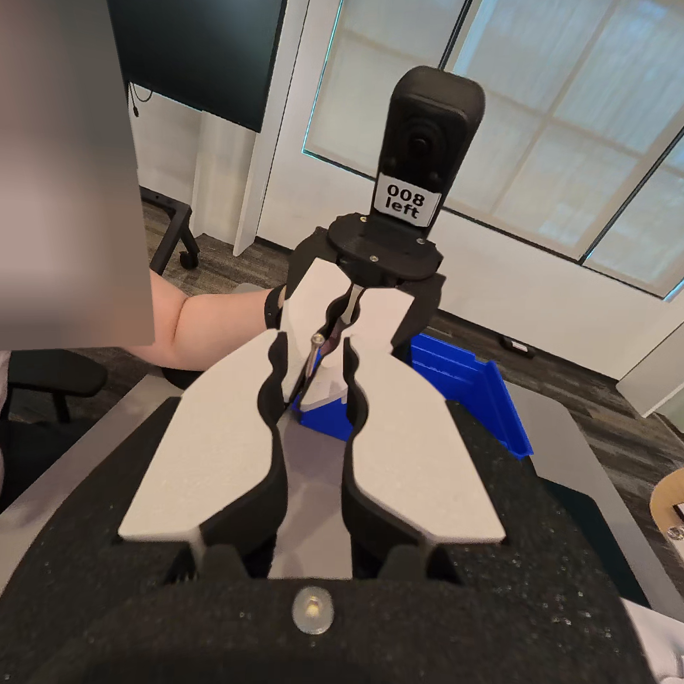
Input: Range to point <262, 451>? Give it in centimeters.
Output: 7.5 cm.
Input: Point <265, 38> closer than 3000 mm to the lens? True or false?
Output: True.
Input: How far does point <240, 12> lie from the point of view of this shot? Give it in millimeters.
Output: 1264 mm.
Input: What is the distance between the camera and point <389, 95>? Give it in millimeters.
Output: 2487 mm.
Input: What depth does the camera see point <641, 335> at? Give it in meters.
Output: 3.027 m.
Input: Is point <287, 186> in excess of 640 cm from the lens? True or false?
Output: False.
